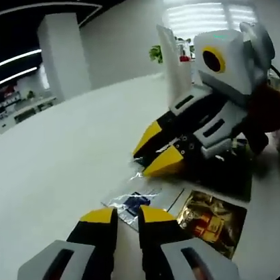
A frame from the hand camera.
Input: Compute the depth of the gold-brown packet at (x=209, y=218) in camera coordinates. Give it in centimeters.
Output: The depth is 10.2 cm.
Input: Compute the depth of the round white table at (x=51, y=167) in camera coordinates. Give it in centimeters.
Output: The depth is 20.0 cm.
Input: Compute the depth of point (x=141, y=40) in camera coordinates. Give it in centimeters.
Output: The depth is 229.0 cm.
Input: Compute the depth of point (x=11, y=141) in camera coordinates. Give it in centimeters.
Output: The depth is 37.7 cm.
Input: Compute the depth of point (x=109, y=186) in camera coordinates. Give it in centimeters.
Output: The depth is 15.5 cm.
